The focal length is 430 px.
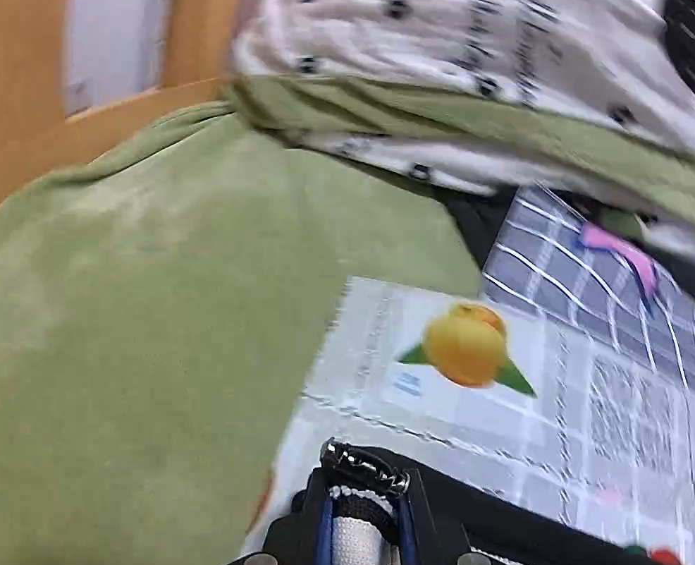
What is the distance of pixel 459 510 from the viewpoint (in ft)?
0.45

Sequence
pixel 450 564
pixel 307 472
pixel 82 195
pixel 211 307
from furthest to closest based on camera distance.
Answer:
pixel 82 195, pixel 211 307, pixel 307 472, pixel 450 564

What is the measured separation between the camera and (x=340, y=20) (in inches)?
16.82

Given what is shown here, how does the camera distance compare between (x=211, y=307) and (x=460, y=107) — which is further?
(x=460, y=107)

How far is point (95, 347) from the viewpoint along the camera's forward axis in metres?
0.20

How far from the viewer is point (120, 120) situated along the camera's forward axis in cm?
37.8

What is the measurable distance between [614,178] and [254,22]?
1.506ft

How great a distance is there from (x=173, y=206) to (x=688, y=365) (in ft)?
1.57

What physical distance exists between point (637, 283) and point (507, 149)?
0.617 ft

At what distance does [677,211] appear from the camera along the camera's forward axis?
36.7cm

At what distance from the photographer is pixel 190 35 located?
42.4cm

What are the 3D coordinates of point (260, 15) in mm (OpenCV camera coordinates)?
(-111, -351, 475)

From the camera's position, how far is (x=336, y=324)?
0.796 feet

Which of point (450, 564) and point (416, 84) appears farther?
point (416, 84)

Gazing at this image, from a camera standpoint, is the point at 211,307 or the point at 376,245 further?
the point at 376,245

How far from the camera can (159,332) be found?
0.717 ft

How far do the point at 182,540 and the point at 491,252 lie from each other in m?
0.32

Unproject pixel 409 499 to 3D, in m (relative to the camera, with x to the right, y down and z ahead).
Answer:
(0.016, 0.054, 0.099)

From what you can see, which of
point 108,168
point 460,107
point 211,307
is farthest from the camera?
point 460,107

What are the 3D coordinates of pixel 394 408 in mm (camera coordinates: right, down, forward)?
(23, 61, 206)

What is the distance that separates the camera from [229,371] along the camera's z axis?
0.682 ft

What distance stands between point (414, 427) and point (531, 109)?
1.155ft

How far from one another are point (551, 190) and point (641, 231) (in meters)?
0.11
